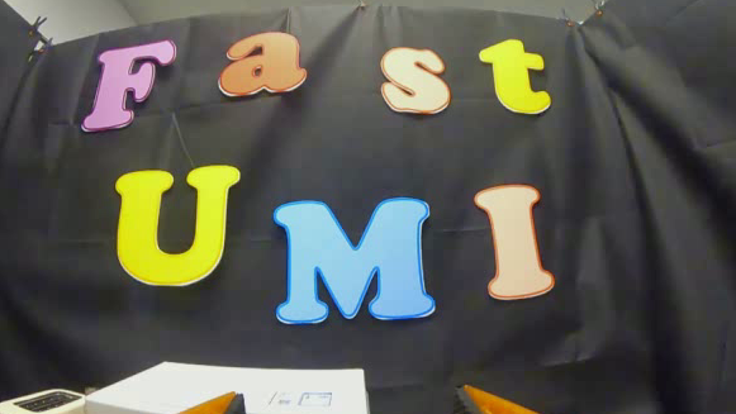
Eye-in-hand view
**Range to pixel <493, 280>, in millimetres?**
885

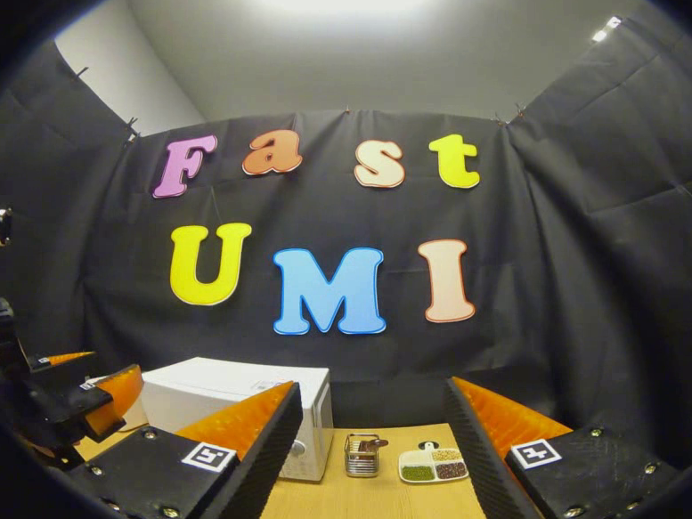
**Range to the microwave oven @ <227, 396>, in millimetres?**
456

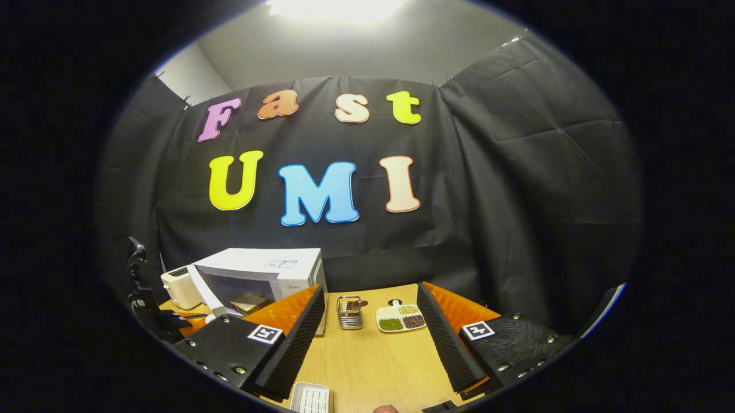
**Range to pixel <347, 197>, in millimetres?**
803

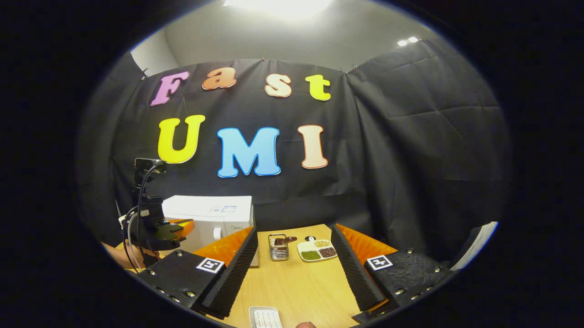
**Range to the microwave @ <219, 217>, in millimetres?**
386

